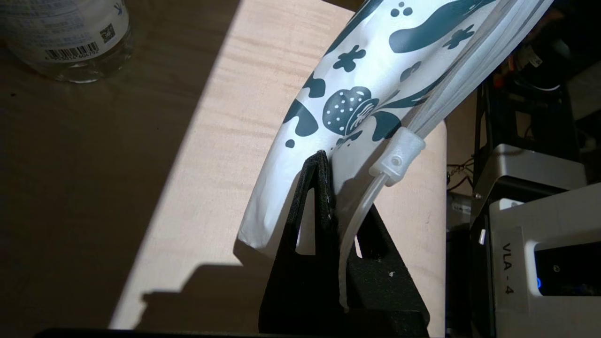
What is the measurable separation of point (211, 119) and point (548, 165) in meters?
0.486

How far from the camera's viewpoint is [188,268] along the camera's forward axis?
175 millimetres

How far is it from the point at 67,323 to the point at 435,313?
21.3cm

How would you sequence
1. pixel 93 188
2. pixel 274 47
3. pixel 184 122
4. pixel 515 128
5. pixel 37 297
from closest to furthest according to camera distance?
pixel 37 297 < pixel 93 188 < pixel 184 122 < pixel 274 47 < pixel 515 128

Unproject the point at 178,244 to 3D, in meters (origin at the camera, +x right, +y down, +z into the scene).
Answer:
(-0.073, 0.042, 0.179)

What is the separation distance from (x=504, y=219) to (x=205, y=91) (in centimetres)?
40.2

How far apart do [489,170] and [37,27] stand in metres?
0.511

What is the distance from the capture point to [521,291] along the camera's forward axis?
35.2cm

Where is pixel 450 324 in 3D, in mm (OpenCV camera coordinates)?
(230, 238, 477)

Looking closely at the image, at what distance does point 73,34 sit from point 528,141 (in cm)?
55.7

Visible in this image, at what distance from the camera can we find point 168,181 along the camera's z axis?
0.190 meters

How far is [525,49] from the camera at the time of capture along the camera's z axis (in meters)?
0.477

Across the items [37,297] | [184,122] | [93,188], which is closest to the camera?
[37,297]

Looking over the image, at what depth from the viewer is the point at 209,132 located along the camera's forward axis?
0.208 metres

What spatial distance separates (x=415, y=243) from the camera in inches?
8.38

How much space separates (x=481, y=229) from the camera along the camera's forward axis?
42.8cm

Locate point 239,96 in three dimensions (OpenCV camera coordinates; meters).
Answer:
(-0.047, -0.055, 0.223)

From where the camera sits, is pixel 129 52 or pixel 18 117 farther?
pixel 129 52

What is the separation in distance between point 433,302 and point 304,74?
190 millimetres

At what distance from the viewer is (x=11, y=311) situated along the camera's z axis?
151 millimetres

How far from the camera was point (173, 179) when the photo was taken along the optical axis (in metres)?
0.191

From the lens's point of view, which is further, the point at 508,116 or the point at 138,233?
the point at 508,116
